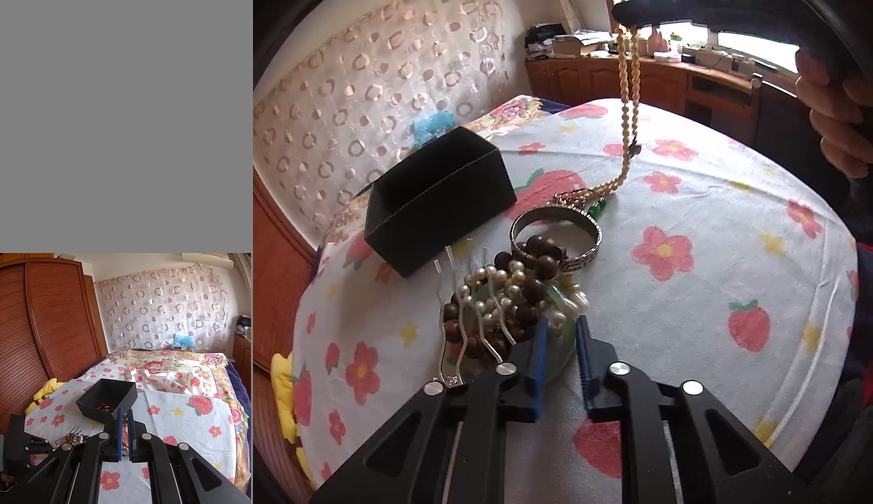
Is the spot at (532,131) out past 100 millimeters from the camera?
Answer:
Yep
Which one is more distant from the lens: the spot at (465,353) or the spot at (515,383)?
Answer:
The spot at (465,353)
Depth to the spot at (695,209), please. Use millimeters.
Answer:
172 millimeters
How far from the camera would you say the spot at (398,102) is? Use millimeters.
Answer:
1192 millimeters
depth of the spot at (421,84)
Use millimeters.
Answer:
1218 millimeters
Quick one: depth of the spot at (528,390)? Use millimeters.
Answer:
71 millimeters
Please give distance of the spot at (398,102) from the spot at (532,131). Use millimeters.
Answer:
1851 millimeters
